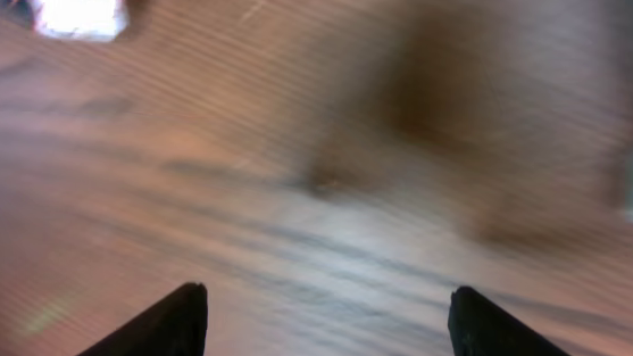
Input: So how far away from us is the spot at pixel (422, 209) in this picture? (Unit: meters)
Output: 0.118 meters
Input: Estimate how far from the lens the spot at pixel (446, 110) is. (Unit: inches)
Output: 4.2 inches
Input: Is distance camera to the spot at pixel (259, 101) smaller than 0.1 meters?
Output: No
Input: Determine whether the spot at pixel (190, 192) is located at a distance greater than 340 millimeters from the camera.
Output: No
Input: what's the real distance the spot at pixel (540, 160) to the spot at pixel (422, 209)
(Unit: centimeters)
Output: 3.7 centimeters
